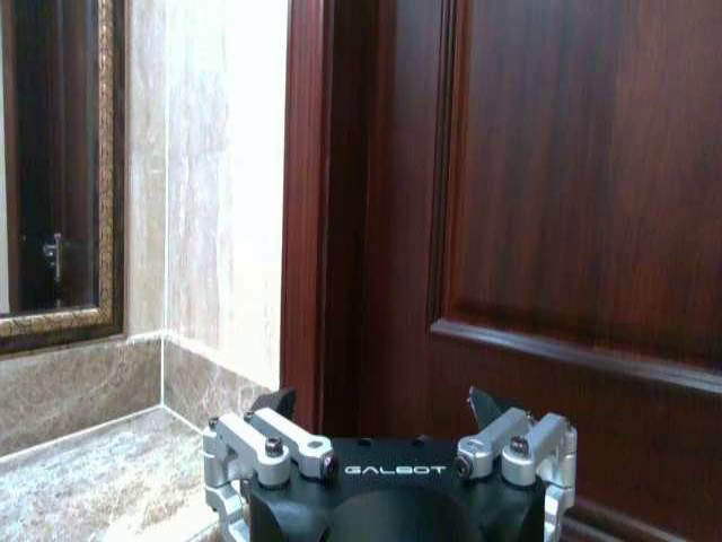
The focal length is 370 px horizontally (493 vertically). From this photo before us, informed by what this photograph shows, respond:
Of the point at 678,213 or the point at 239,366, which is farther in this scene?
the point at 239,366

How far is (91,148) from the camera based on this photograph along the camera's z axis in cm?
64.3

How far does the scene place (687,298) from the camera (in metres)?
0.37

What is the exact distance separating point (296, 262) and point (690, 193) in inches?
18.34

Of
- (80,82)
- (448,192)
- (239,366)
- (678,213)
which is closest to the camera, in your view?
(678,213)

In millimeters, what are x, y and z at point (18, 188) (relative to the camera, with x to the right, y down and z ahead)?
(-1286, -246, 1361)

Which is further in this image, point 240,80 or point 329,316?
point 240,80

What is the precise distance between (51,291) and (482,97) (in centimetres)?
167.6

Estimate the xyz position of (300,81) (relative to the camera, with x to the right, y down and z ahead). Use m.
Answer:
(-0.091, -0.208, 0.522)

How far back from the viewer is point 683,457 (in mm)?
378

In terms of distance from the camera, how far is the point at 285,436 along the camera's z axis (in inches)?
5.49

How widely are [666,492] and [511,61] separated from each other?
1.340 ft

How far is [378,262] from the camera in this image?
588 mm

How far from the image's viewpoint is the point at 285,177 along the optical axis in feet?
1.78

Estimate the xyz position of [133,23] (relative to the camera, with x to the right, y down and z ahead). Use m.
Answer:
(-0.446, -0.366, 0.705)

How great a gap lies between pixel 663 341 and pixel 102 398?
0.88 m

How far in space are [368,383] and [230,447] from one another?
1.540ft

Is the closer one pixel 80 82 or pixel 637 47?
pixel 637 47

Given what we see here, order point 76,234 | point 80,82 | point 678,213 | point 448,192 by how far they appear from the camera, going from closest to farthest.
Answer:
point 678,213, point 448,192, point 80,82, point 76,234

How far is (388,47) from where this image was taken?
0.57m

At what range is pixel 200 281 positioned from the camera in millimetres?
718

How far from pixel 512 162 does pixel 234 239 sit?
1.526 feet

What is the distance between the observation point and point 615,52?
0.41 metres
